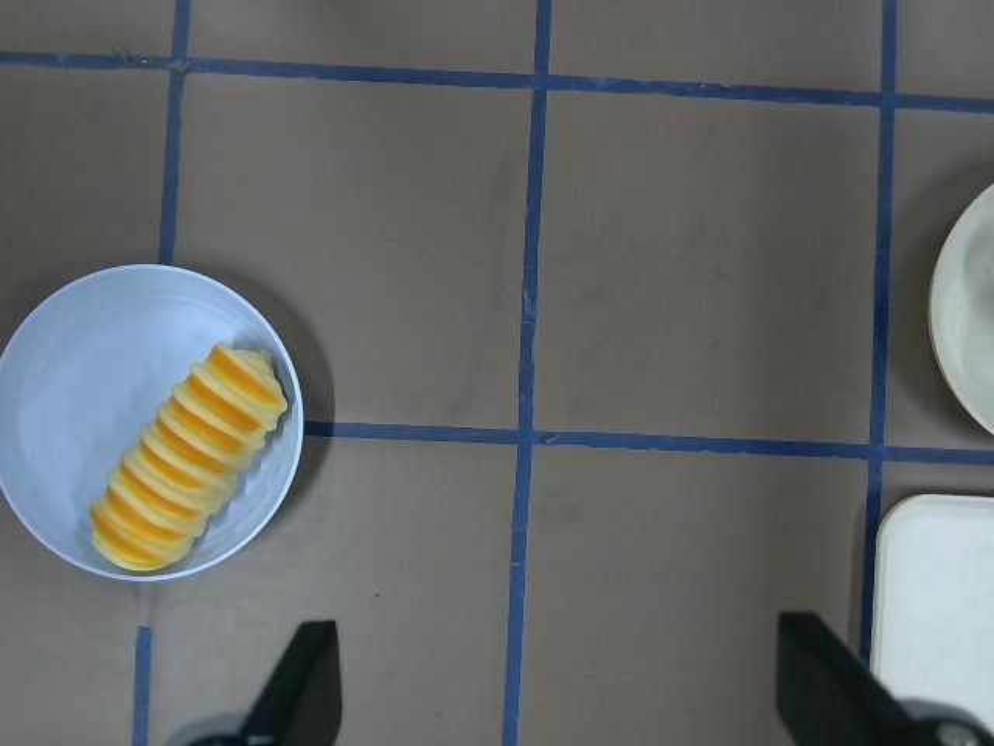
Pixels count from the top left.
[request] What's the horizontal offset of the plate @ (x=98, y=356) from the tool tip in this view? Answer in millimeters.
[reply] For the plate @ (x=98, y=356): 281 millimeters left.
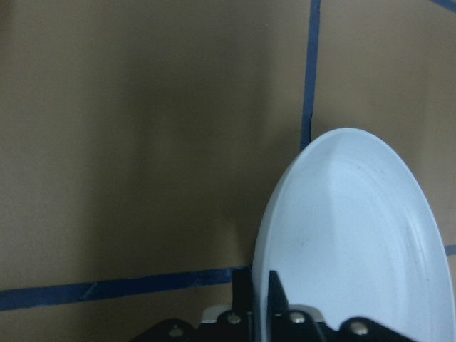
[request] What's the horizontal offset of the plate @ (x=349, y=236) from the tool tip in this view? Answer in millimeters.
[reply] For the plate @ (x=349, y=236): 71 millimeters right.
